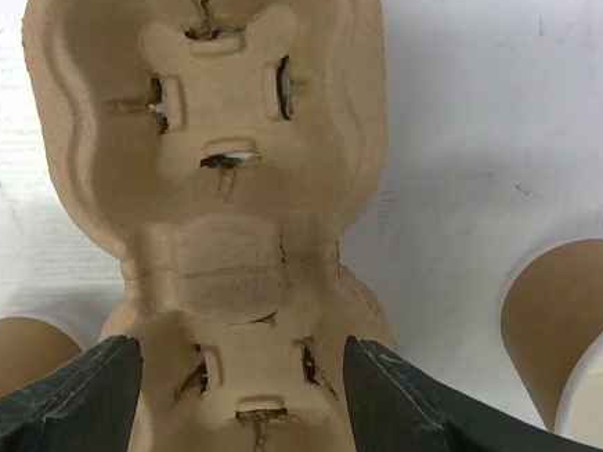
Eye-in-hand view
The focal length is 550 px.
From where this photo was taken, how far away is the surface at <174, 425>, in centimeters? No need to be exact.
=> Depth: 21 cm.
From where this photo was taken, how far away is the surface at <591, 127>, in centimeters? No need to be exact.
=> Depth: 23 cm.
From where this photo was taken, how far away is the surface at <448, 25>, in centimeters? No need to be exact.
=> Depth: 22 cm.
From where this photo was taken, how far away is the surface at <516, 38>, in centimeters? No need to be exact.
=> Depth: 22 cm.
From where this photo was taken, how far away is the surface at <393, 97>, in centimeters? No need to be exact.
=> Depth: 22 cm.
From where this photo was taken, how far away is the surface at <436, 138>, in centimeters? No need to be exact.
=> Depth: 23 cm.
